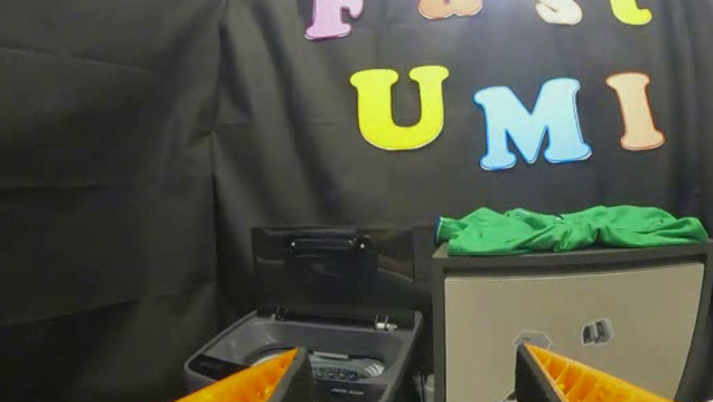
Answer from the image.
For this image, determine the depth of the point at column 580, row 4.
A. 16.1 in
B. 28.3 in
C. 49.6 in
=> C
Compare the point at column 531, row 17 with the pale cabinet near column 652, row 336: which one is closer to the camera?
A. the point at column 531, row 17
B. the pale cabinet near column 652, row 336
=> B
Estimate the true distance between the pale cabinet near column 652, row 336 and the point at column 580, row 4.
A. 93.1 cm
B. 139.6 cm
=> B
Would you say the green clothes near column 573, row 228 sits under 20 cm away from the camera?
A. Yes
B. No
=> B
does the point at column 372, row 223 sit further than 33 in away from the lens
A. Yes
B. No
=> A
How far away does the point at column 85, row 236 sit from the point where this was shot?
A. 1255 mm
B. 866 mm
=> B
